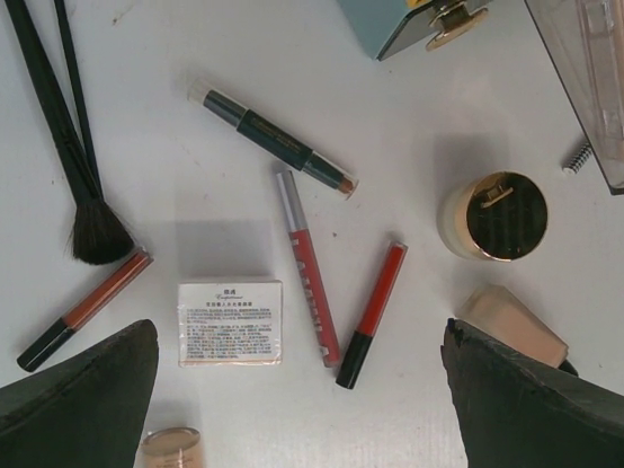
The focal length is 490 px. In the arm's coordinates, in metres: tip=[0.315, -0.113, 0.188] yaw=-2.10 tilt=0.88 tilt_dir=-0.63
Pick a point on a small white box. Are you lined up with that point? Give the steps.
Small white box: pixel (230, 310)
Spot straight below the gripper: (273, 302)
Gap right in the picture ~ -0.024 m
Gap up in the picture ~ -0.005 m
Picture right, in the arm's axes = (cos(yaw), sin(yaw)) = (cos(-2.10), sin(-2.10)) = (-0.505, -0.863)
Picture up, in the arm's axes = (-sin(yaw), cos(yaw)) = (0.863, -0.505)
Move = gap right * picture right + gap up * picture up = -0.024 * (-0.505, -0.863) + (-0.005) * (0.863, -0.505) = (0.008, 0.023) m
New position = tip + move = (0.315, -0.113) + (0.008, 0.023) = (0.323, -0.090) m
Distance to move = sqrt(0.008**2 + 0.023**2) = 0.024 m
Lined up (within 0.02 m)? 0.024 >= 0.02, so no
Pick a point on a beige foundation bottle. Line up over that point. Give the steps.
Beige foundation bottle: pixel (170, 446)
Spot straight below the gripper: (273, 302)
Gap right in the picture ~ -0.061 m
Gap up in the picture ~ -0.090 m
Picture right, in the arm's axes = (cos(yaw), sin(yaw)) = (cos(-2.10), sin(-2.10)) = (-0.505, -0.863)
Picture up, in the arm's axes = (-sin(yaw), cos(yaw)) = (0.863, -0.505)
Move = gap right * picture right + gap up * picture up = -0.061 * (-0.505, -0.863) + (-0.090) * (0.863, -0.505) = (-0.047, 0.098) m
New position = tip + move = (0.315, -0.113) + (-0.047, 0.098) = (0.268, -0.015) m
Distance to move = sqrt((-0.047)**2 + 0.098**2) = 0.109 m
Lined up before the move (within 0.02 m)? 0.109 >= 0.02, so no
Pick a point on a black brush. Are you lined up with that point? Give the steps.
Black brush: pixel (104, 243)
Spot straight below the gripper: (273, 302)
Gap right in the picture ~ -0.101 m
Gap up in the picture ~ 0.035 m
Picture right, in the arm's axes = (cos(yaw), sin(yaw)) = (cos(-2.10), sin(-2.10)) = (-0.505, -0.863)
Picture up, in the arm's axes = (-sin(yaw), cos(yaw)) = (0.863, -0.505)
Move = gap right * picture right + gap up * picture up = -0.101 * (-0.505, -0.863) + 0.035 * (0.863, -0.505) = (0.081, 0.069) m
New position = tip + move = (0.315, -0.113) + (0.081, 0.069) = (0.396, -0.044) m
Distance to move = sqrt(0.081**2 + 0.069**2) = 0.106 m
Lined up (within 0.02 m)? 0.106 >= 0.02, so no
